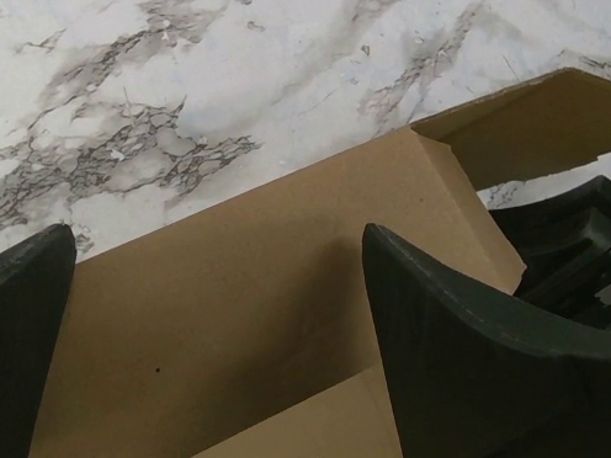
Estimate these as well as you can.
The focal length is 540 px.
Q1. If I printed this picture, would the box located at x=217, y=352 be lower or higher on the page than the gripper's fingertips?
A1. Lower.

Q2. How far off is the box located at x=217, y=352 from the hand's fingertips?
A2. 32 millimetres.

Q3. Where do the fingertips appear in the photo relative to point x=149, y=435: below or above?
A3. Above.

